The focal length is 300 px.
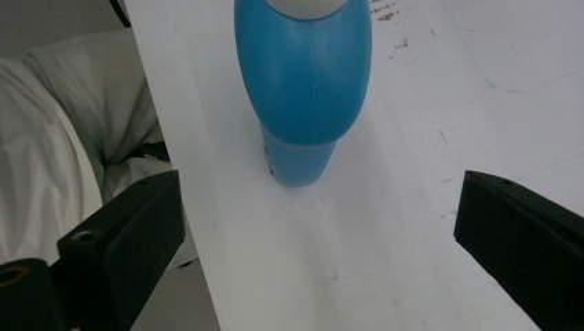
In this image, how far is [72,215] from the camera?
0.336 meters

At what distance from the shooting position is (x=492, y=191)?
8.0cm

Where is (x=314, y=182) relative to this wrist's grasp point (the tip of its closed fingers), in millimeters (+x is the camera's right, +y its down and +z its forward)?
(11, 9, 150)

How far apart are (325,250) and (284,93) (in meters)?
0.176

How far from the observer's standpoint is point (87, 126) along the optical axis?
409mm

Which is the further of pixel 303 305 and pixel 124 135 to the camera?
pixel 124 135

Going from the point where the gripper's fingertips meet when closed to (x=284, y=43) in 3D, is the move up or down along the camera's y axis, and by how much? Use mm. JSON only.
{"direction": "up", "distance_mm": 48}

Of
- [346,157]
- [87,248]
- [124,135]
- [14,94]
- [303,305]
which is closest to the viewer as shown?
[87,248]

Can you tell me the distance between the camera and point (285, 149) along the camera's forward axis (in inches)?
5.76

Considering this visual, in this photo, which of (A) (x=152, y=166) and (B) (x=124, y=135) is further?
(B) (x=124, y=135)

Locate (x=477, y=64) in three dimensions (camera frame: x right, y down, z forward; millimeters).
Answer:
(178, -97, 286)

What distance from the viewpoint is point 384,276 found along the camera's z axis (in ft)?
0.814

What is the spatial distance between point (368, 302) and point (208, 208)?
0.506 ft

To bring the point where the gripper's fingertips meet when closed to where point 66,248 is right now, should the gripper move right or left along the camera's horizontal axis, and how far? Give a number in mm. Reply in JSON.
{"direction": "left", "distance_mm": 52}

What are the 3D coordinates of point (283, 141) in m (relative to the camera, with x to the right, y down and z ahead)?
(-0.004, -0.010, 0.124)

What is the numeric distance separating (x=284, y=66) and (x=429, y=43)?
0.801 ft

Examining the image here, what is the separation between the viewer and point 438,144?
0.886 feet

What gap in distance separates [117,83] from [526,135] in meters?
0.496

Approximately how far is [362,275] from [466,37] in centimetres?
24.7

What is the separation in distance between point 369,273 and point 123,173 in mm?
344

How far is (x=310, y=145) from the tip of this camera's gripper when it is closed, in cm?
1.9

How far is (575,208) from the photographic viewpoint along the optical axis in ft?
0.854

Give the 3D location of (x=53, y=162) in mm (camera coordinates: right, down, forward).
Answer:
(-277, -3, 344)

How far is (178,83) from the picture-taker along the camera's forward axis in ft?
0.917

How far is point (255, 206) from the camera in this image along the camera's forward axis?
258 millimetres

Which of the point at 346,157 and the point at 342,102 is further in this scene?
the point at 346,157

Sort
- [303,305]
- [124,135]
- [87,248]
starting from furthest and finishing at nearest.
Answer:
[124,135] → [303,305] → [87,248]
